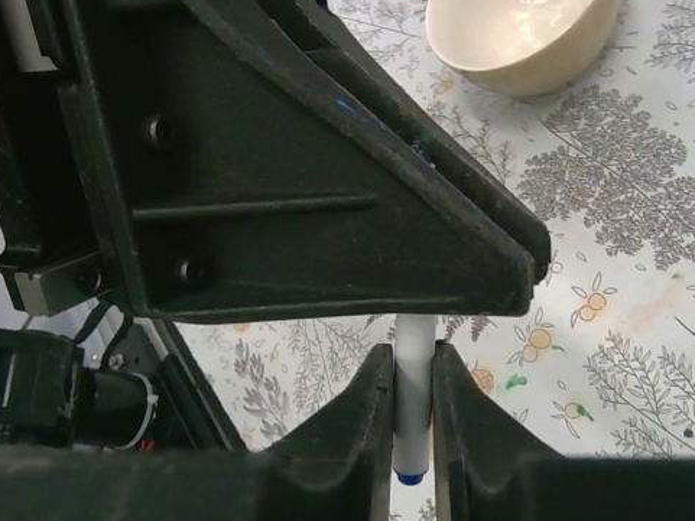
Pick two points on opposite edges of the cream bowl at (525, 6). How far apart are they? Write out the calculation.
Actual size ≈ 11.4 cm
Edges: (426, 14), (617, 14)
Apparent size = 617 − 426 = 191 px
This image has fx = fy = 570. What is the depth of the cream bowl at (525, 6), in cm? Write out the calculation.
Distance = focal length × actual size ÷ apparent size = 570 × 11.4 ÷ 191 = 34.0 cm
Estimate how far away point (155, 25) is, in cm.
10.5
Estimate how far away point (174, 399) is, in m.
0.482
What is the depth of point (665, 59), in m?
0.321
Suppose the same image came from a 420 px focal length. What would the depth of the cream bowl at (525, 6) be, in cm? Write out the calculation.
Distance = focal length × actual size ÷ apparent size = 420 × 11.4 ÷ 191 = 25.1 cm
